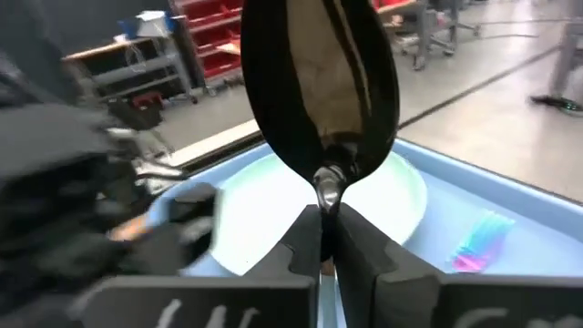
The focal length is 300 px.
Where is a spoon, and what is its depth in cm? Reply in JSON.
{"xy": [319, 63], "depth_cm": 9.5}
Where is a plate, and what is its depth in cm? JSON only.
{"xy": [268, 195], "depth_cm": 39.9}
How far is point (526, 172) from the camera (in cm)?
153.5
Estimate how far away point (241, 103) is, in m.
3.381
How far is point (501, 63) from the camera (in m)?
2.879
